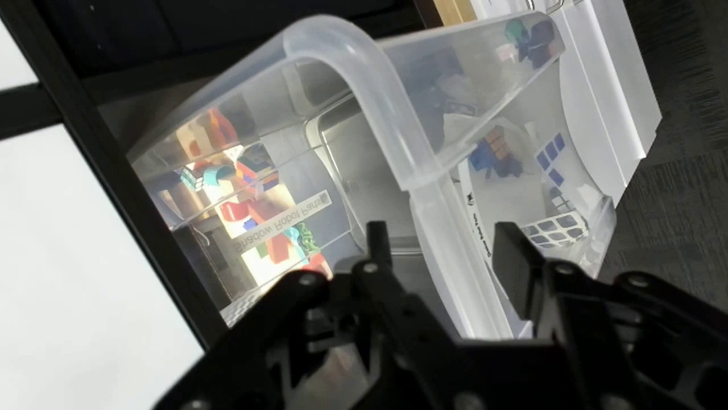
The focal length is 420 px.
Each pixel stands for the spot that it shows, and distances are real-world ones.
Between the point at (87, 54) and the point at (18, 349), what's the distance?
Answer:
Around 168 millimeters, point to point.
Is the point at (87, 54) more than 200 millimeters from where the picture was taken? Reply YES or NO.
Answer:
YES
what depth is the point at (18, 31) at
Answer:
Looks like 216 millimeters.
